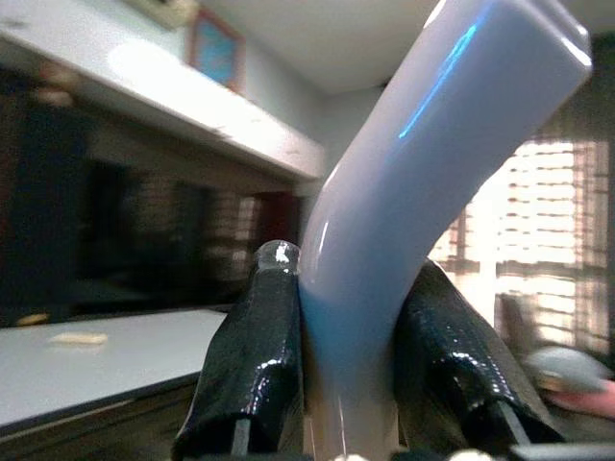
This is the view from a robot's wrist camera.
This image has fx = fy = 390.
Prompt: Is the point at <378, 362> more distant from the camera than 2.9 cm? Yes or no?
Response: yes

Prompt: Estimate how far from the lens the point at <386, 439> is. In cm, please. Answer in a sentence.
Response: The point at <386, 439> sits about 7.5 cm away.

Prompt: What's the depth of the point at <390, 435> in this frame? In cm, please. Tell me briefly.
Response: Depth: 7.5 cm.

